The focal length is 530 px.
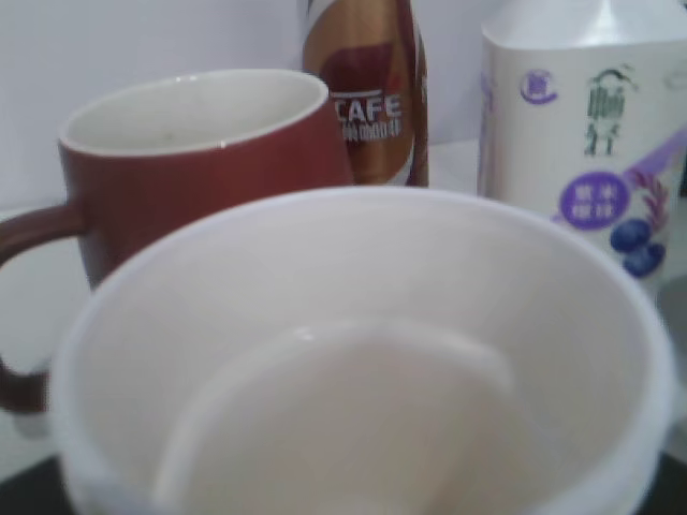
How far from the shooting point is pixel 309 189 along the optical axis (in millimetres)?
140

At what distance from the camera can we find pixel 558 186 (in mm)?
153

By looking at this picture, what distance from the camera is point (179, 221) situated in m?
0.127

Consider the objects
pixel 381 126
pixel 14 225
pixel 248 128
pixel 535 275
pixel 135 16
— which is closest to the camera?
pixel 535 275

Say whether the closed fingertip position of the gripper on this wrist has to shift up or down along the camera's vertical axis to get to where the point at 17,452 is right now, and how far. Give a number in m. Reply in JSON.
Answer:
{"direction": "down", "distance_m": 0.026}

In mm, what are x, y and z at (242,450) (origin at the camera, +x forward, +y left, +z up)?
(100, 19, -40)

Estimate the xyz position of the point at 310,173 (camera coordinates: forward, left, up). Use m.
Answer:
(0.139, 0.009, 0.018)

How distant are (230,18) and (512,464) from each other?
10.34 inches

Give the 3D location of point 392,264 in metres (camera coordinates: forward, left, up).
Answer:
(0.107, -0.010, -0.005)

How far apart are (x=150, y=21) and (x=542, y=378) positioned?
268 millimetres

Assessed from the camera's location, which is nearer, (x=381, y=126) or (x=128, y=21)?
(x=381, y=126)

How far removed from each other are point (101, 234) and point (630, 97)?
0.142 meters

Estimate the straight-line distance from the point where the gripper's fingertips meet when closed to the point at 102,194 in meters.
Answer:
0.078

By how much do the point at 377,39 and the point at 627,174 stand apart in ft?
0.362

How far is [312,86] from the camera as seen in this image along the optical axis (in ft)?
0.527

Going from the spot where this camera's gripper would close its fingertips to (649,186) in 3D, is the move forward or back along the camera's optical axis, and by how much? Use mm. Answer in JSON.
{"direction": "forward", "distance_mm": 32}

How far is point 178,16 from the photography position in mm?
279

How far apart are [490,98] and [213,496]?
127 millimetres

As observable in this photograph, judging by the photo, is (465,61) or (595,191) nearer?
(595,191)

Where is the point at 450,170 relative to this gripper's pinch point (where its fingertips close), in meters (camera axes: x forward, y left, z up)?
(0.178, -0.057, 0.075)

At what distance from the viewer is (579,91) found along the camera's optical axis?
0.460ft

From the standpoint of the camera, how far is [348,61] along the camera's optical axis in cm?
21.6

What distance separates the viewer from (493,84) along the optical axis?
0.154 metres

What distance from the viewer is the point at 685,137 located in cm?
14.7

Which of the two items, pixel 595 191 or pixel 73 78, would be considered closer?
pixel 595 191

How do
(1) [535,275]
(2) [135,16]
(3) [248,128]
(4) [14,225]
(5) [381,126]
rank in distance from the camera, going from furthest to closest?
(2) [135,16] → (5) [381,126] → (3) [248,128] → (4) [14,225] → (1) [535,275]
